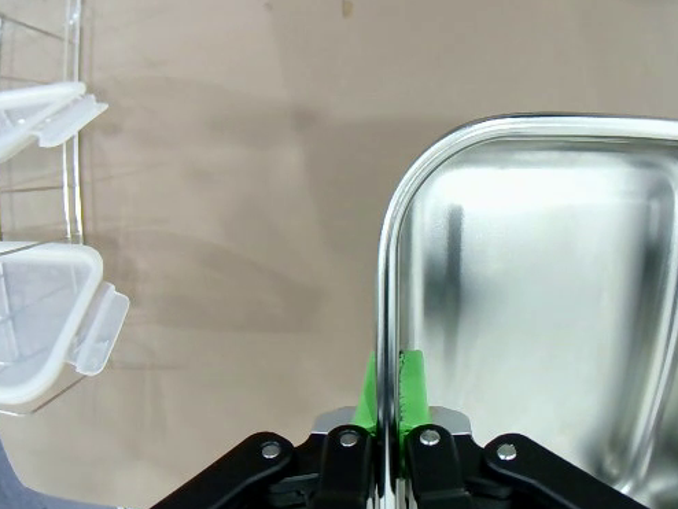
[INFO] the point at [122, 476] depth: 39.6 centimeters
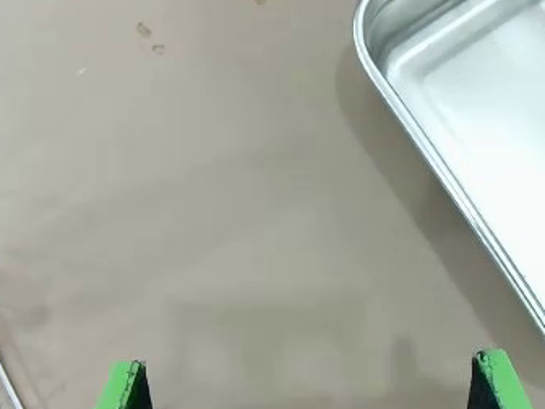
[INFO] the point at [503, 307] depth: 23.1 centimeters
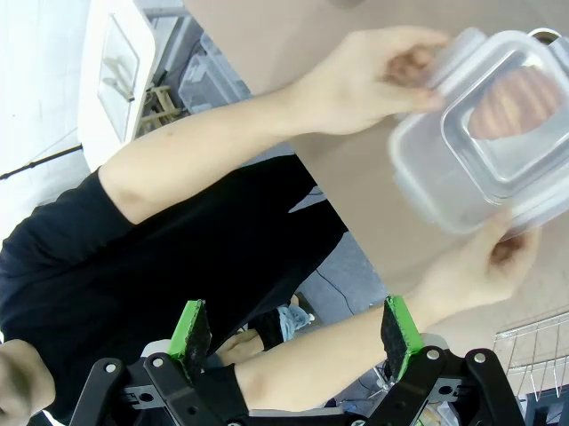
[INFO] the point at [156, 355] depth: 9.6 centimeters
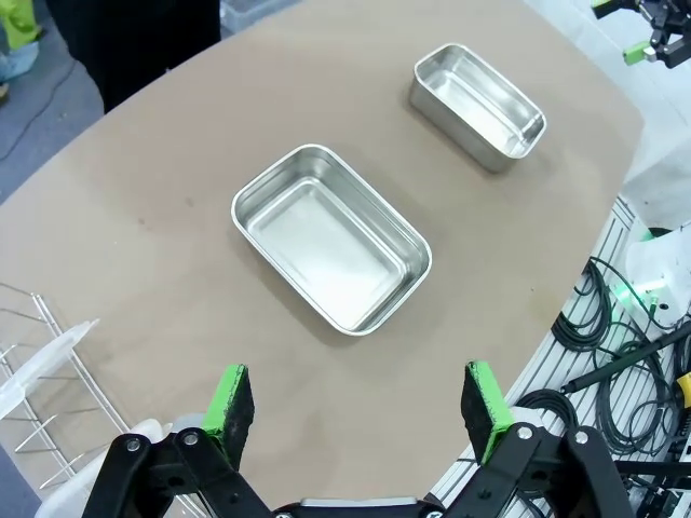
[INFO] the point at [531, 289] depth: 45.5 centimeters
